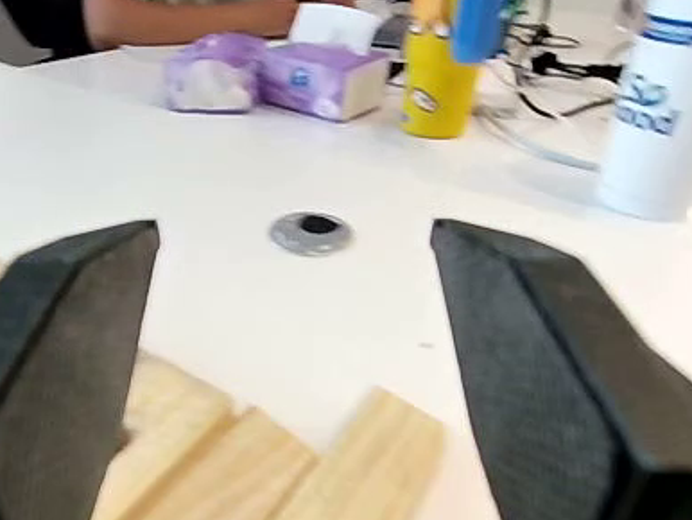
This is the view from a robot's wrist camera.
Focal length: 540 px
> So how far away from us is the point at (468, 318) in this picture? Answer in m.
0.091 meters.
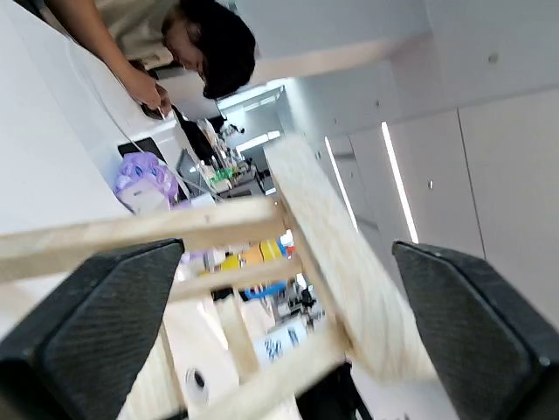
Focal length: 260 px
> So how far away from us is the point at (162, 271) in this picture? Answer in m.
0.083 meters.
